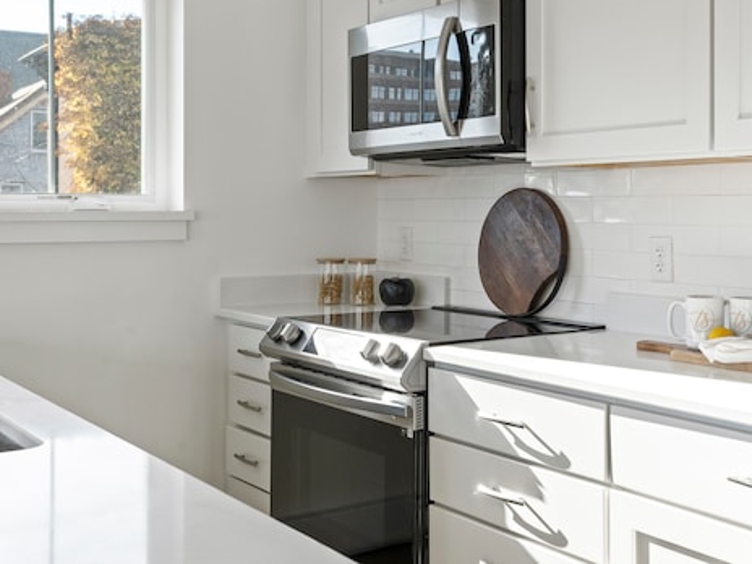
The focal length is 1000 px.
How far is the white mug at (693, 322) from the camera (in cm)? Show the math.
Endpoints: (667, 320), (725, 320)
True size ≈ 13.5 cm
Size in the image = 725 - 667 = 58 px
Depth = focal length * true size / size in the image = 1000 * 13.5 / 58 = 232.8 cm
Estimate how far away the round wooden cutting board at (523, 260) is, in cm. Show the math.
Endpoints: (523, 187), (523, 317)
True size ≈ 40.1 cm
Size in the image = 317 - 187 = 130 px
Depth = focal length * true size / size in the image = 1000 * 40.1 / 130 = 308.5 cm
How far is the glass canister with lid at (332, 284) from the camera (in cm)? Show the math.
Endpoints: (331, 257), (332, 306)
True size ≈ 17.3 cm
Size in the image = sqrt((332 - 331)^2 + (306 - 257)^2) = 49 px
Depth = focal length * true size / size in the image = 1000 * 17.3 / 49 = 353.1 cm
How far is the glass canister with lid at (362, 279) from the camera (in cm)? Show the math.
Endpoints: (363, 257), (363, 306)
True size ≈ 17.2 cm
Size in the image = 306 - 257 = 49 px
Depth = focal length * true size / size in the image = 1000 * 17.2 / 49 = 351.0 cm
